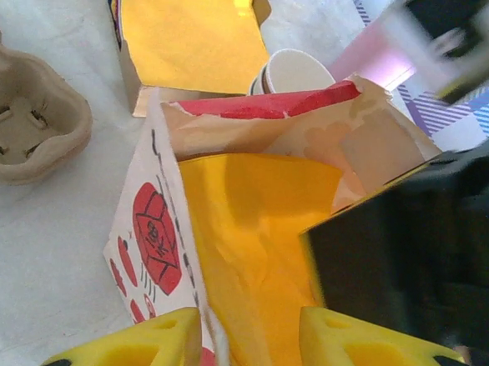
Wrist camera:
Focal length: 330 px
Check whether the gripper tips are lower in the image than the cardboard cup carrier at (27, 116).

yes

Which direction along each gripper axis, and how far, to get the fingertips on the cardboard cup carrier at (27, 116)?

left 0.208 m, then up 0.010 m, then forward 0.243 m

